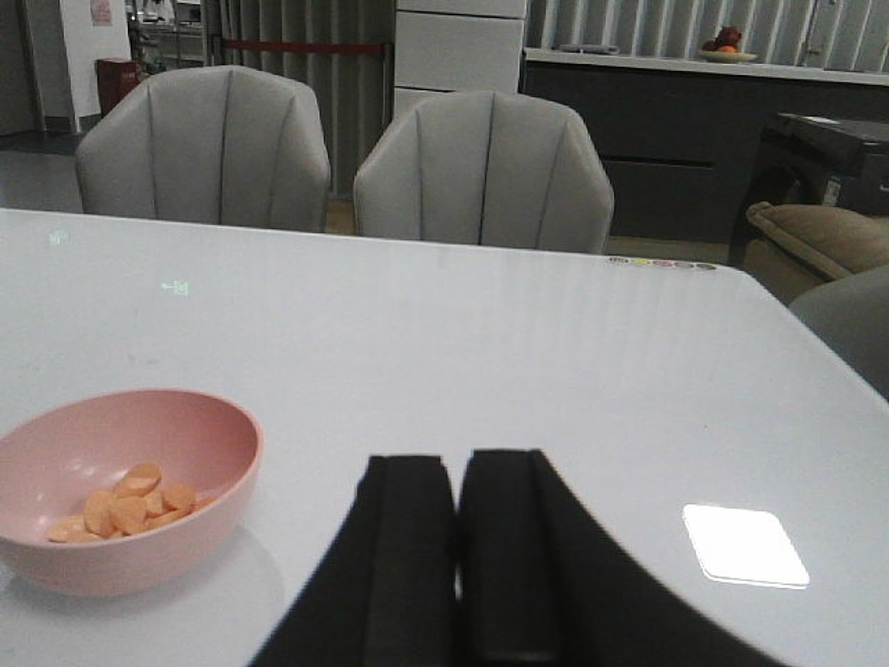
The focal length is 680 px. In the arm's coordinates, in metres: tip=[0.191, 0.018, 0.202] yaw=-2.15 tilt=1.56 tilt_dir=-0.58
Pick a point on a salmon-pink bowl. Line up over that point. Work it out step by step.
Salmon-pink bowl: at (75, 450)
Going straight down, the gripper lands at: (458, 505)
Gap right in the picture: about -0.200 m
Gap up in the picture: about 0.223 m
Picture right, in the arm's axes = (cos(yaw), sin(yaw)) = (cos(-2.15), sin(-2.15)) = (-0.547, -0.837)
Picture up, in the arm's axes = (-sin(yaw), cos(yaw)) = (0.837, -0.547)
Move = gap right * picture right + gap up * picture up = -0.200 * (-0.547, -0.837) + 0.223 * (0.837, -0.547) = (0.296, 0.045) m
New position = tip + move = (0.191, 0.018) + (0.296, 0.045) = (0.487, 0.063) m
Distance to move = sqrt(0.296^2 + 0.045^2) = 0.299 m
Lined up already (within 0.02 m)? 0.299 >= 0.02, so no
